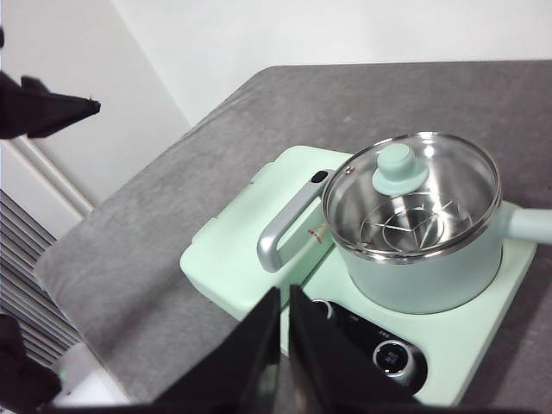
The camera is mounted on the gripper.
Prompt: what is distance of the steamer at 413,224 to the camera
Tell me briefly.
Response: 36.3cm.

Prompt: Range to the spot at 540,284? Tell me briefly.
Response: It's roughly 39.3cm from the lens.

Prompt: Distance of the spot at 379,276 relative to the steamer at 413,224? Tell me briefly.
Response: It's about 6.2cm.

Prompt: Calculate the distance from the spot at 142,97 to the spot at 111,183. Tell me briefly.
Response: The distance is about 36.1cm.

